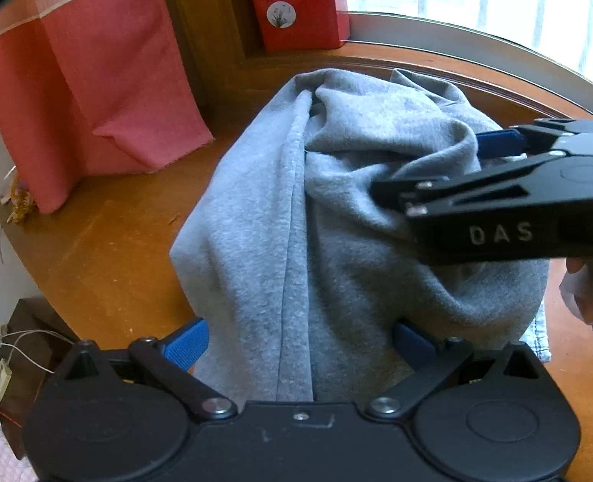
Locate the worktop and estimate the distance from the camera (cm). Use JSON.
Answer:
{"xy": [122, 240], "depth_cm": 34.6}

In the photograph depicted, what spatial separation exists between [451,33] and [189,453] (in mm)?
560

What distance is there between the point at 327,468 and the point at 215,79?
0.563 m

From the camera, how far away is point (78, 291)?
0.308m

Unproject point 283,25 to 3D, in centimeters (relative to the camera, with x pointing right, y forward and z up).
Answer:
(-2.1, 35.5, 34.2)

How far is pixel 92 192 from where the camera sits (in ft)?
1.446

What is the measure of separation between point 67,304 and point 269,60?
48.4 cm

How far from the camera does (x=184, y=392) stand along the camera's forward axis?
63mm

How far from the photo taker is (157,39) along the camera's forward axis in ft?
1.127

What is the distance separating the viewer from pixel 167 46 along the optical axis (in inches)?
14.25

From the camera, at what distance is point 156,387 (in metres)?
0.070

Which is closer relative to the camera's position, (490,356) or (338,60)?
(490,356)

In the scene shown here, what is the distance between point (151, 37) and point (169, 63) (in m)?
0.062

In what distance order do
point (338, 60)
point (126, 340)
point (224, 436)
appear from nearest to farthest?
1. point (224, 436)
2. point (126, 340)
3. point (338, 60)

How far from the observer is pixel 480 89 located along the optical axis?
11.32 inches

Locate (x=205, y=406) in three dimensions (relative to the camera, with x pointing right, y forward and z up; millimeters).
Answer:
(-22, 58, -40)

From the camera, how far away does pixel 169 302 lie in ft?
0.917

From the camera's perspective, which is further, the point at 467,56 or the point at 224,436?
the point at 467,56
